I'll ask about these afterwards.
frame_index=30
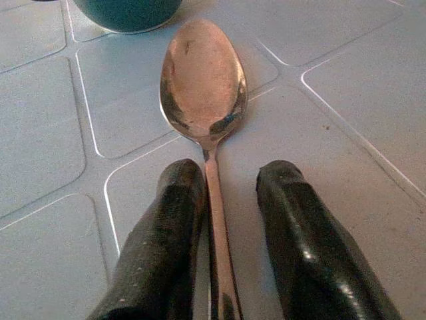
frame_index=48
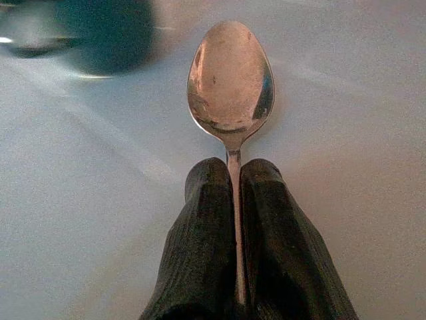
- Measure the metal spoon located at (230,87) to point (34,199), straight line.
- 10.0 centimetres
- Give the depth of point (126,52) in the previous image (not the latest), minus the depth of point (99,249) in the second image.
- 6.3 centimetres
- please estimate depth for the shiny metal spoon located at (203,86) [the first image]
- 13.3 centimetres
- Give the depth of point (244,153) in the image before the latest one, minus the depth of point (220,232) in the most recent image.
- 5.2 centimetres
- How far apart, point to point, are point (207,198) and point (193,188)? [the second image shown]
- 0.9 centimetres
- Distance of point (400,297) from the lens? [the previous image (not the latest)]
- 8.2 centimetres
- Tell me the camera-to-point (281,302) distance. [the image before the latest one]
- 7.8 centimetres
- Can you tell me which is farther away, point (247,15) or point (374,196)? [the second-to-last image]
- point (247,15)
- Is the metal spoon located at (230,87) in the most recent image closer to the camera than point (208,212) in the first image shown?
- no
